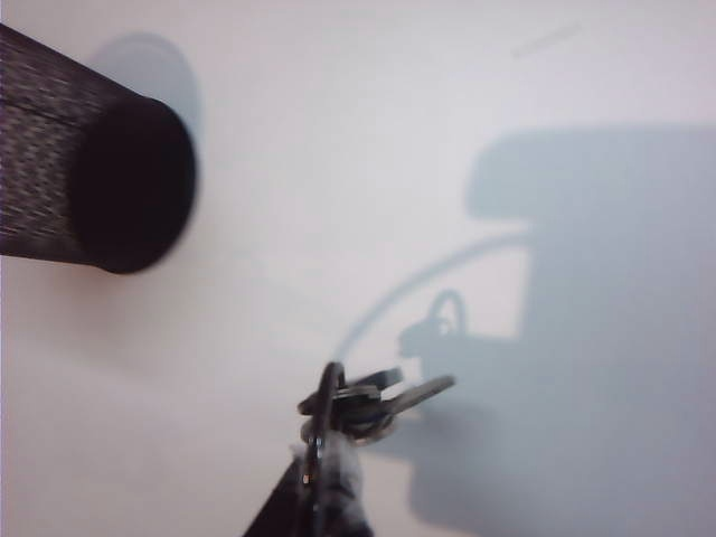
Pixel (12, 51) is 84 millimetres above the tabletop.
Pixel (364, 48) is 0 millimetres above the tabletop.
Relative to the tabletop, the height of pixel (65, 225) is 47 millimetres.
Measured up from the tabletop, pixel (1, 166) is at 81 millimetres.
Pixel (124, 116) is 40 millimetres above the tabletop.
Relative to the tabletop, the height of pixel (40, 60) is 74 millimetres.
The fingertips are 91 millimetres off the tabletop.
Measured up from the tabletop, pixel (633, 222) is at 0 millimetres.
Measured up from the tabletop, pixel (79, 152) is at 56 millimetres.
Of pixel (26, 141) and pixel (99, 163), pixel (99, 163) is lower.
